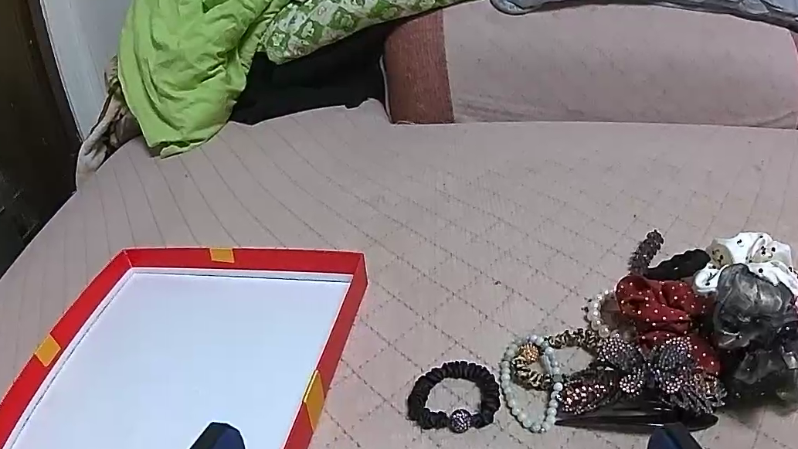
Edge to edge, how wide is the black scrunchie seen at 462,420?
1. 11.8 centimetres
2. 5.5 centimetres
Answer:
2
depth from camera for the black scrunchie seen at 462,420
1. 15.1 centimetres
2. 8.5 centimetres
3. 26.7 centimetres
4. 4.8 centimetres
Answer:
3
